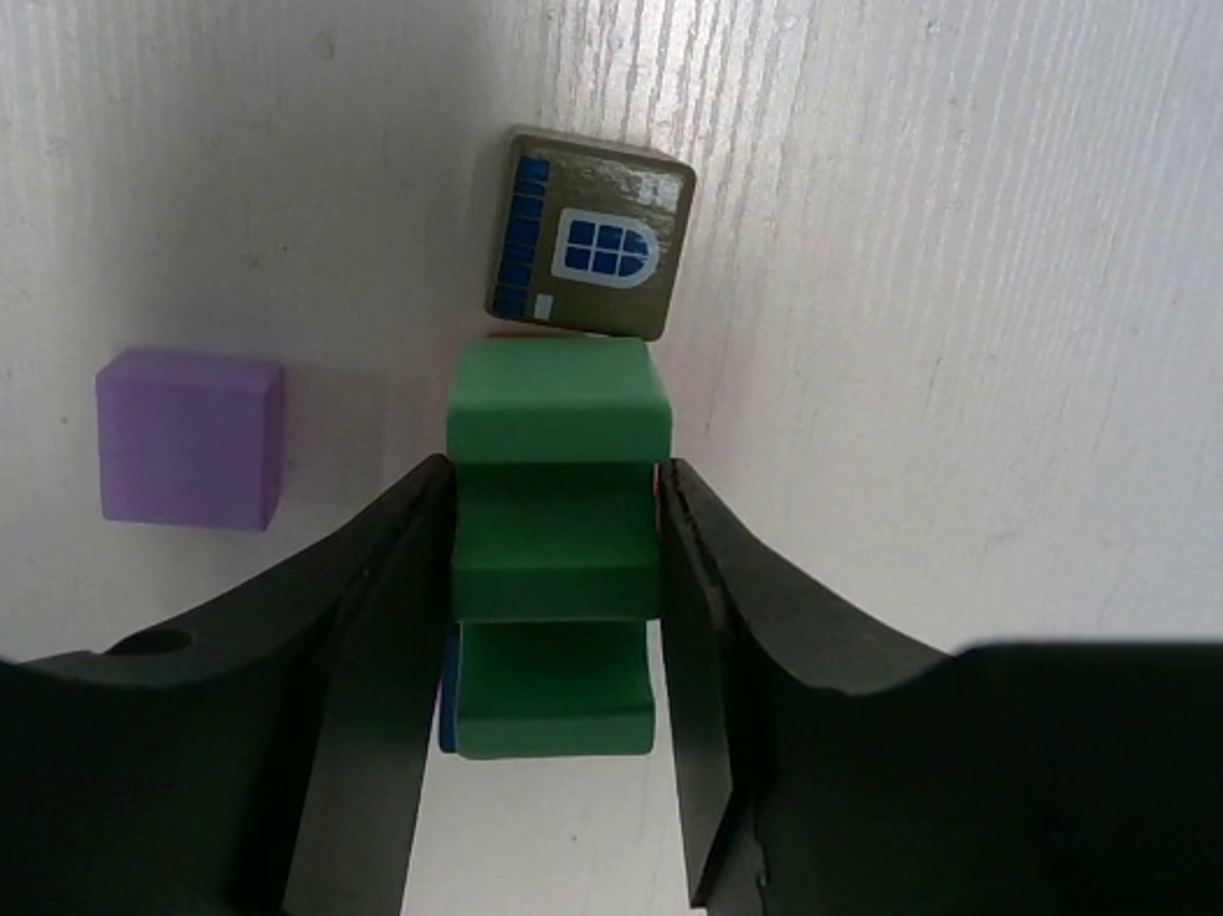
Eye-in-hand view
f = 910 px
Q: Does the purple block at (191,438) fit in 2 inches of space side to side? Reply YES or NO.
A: YES
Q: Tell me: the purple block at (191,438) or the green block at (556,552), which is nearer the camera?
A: the green block
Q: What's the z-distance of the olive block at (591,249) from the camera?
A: about 5.7 inches
